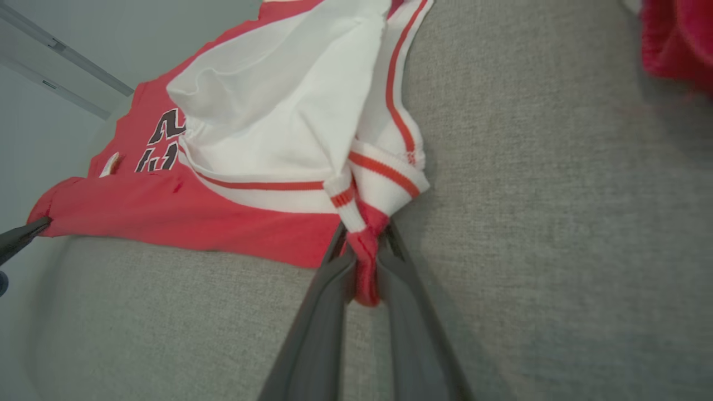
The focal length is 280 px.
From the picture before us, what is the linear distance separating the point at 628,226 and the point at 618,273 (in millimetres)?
14

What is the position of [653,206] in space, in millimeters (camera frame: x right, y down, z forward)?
(83, 2, 74)

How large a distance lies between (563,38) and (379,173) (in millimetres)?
91

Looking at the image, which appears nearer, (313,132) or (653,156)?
(653,156)

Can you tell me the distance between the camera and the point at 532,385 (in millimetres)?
74

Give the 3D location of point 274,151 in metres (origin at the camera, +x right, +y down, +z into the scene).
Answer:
(-0.038, -0.023, 0.130)

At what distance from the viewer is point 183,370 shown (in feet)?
0.461

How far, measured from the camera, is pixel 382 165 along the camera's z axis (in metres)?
0.097

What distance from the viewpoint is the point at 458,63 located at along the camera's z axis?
0.125 meters

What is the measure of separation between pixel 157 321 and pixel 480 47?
0.763ft

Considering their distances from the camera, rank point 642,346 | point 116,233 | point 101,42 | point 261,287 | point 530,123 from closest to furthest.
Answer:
point 642,346 → point 530,123 → point 261,287 → point 116,233 → point 101,42

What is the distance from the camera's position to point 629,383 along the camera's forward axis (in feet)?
0.211

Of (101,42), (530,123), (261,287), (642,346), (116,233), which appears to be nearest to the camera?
(642,346)

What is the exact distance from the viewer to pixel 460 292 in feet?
0.301

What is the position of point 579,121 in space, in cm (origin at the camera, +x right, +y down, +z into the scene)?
(7.5, -2.6, 9.1)

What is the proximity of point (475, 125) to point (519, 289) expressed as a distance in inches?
2.47

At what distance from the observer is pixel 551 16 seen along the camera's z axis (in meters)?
0.111

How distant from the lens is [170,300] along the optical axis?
0.167 meters

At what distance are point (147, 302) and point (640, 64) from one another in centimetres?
27.6

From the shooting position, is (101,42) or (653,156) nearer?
(653,156)

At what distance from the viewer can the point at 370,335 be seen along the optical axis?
10.1 centimetres

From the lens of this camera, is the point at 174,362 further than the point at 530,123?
Yes

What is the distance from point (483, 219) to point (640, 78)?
6.9cm
